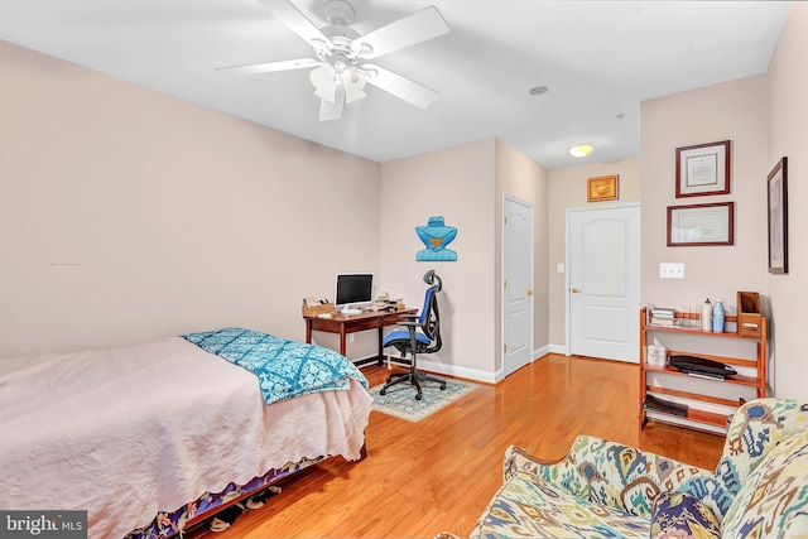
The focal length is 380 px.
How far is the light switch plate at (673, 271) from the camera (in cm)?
283.8
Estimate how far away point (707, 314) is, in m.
2.565
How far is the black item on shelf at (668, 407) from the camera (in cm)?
274.4
